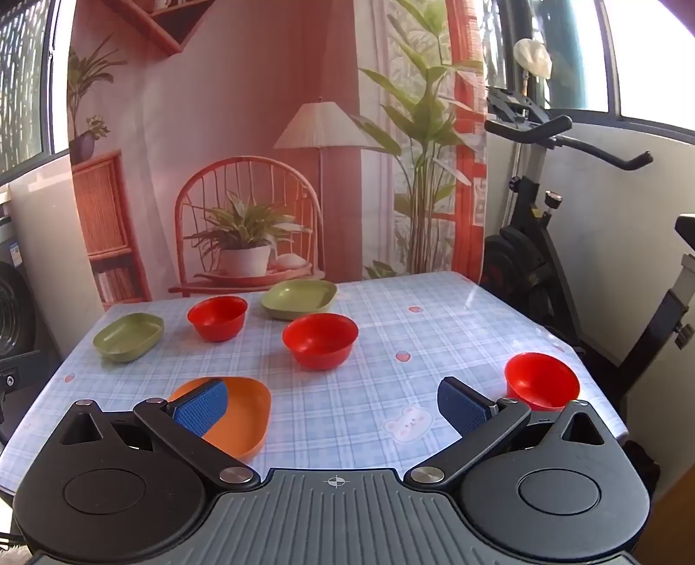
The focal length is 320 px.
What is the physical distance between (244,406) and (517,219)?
95.7 centimetres

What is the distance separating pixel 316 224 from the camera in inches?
34.90

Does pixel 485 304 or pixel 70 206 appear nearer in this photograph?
pixel 485 304

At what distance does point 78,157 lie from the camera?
0.663 meters

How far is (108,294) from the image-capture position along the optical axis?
0.871 metres

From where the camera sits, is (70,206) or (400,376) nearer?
(400,376)

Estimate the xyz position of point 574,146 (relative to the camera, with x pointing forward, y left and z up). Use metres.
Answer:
(0.724, -0.765, 0.496)

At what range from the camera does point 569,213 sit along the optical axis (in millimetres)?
938

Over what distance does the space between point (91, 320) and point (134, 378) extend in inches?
43.61

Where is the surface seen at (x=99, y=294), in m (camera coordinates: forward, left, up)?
(0.869, 0.772, 0.027)

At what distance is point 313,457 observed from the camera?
13.93 inches

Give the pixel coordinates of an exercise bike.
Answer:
(542, 208)

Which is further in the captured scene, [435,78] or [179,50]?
[435,78]

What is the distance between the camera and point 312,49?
0.648 metres

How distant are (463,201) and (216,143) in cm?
72.0

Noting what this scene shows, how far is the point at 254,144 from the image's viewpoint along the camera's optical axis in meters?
0.754

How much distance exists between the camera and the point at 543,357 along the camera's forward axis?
0.407 meters

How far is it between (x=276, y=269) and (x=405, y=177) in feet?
1.491
